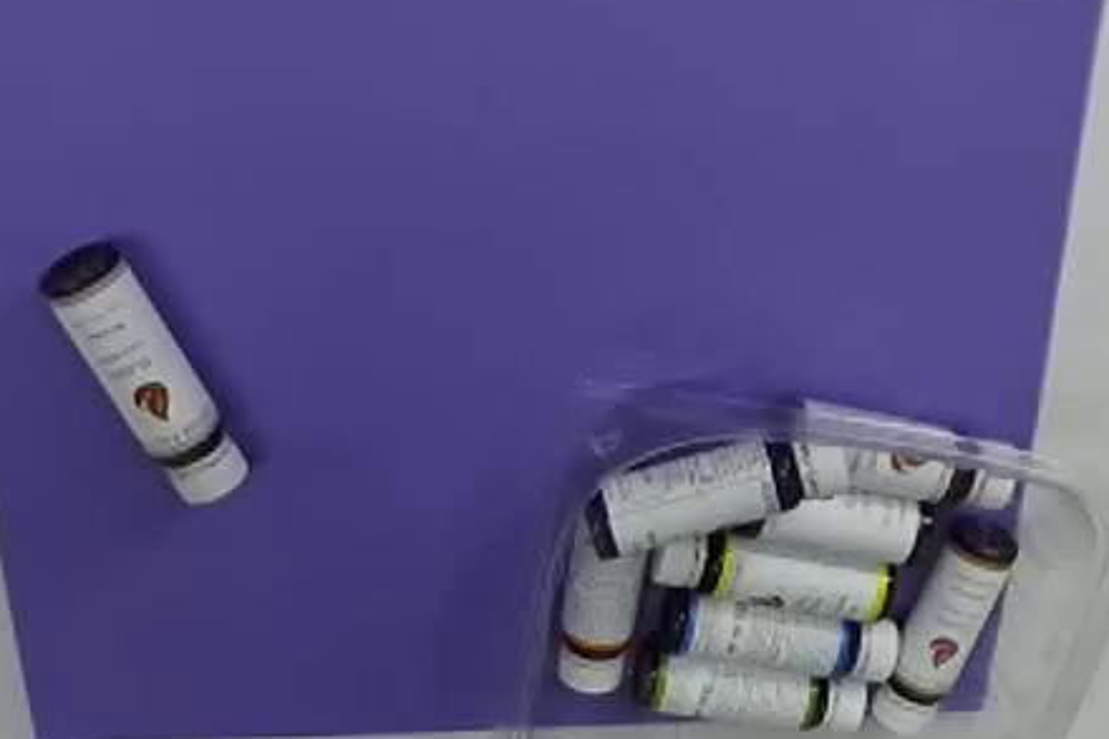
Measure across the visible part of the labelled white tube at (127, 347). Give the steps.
True span ≈ 8.3 cm
Endpoints: (71, 255), (220, 498)
Apparent span = √((220 − 71)² + (498 − 255)²) = 285 px
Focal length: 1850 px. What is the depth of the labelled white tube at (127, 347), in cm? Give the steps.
Depth = focal length × true span ÷ apparent span = 1850 × 8.3 ÷ 285 = 53.9 cm
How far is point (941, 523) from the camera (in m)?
0.599
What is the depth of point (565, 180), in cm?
53.0
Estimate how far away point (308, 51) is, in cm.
49.7
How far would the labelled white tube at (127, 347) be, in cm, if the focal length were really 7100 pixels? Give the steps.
Depth = focal length × true span ÷ apparent span = 7100 × 8.3 ÷ 285 = 206.8 cm
